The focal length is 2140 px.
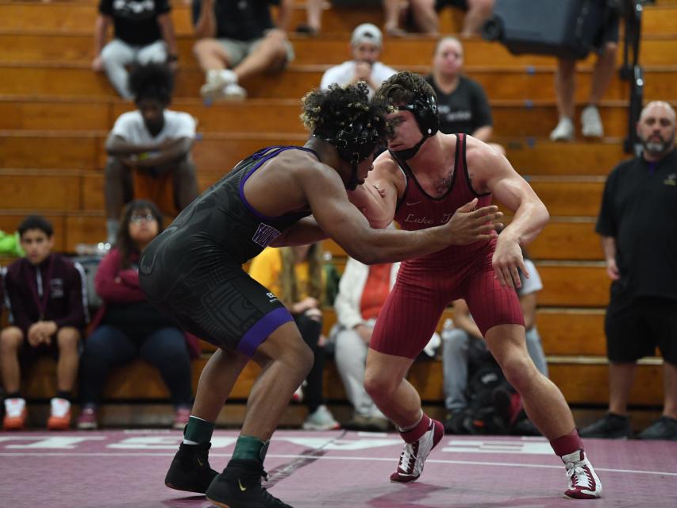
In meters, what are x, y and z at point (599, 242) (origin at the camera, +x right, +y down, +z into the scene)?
(1.83, -0.08, 14.96)

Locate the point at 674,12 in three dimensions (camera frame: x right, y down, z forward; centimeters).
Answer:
(309, -222, 1963)

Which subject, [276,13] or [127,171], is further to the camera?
[276,13]

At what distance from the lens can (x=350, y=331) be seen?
13281mm

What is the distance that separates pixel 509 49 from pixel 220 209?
27.7 ft

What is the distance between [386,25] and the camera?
1940 centimetres

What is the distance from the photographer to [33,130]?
58.0ft

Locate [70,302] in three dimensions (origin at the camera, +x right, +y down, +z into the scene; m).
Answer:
(-1.70, 0.31, 13.51)

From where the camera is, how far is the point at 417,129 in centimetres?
844

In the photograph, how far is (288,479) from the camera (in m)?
8.76

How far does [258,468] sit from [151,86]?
8.43 metres

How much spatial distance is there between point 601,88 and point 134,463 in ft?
25.8

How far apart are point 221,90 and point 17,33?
9.72 ft

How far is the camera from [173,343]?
43.1ft

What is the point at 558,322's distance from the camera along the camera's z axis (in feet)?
45.6

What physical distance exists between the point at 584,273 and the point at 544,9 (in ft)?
6.40

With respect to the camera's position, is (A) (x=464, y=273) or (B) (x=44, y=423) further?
(B) (x=44, y=423)

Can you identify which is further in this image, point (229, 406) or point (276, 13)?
point (276, 13)

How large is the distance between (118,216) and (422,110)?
6.58 m

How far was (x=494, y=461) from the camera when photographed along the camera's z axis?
10088 millimetres

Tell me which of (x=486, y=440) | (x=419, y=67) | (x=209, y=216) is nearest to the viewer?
(x=209, y=216)

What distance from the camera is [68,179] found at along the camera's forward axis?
16266mm

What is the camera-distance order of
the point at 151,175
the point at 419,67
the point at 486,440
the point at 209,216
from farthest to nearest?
the point at 419,67 > the point at 151,175 > the point at 486,440 > the point at 209,216
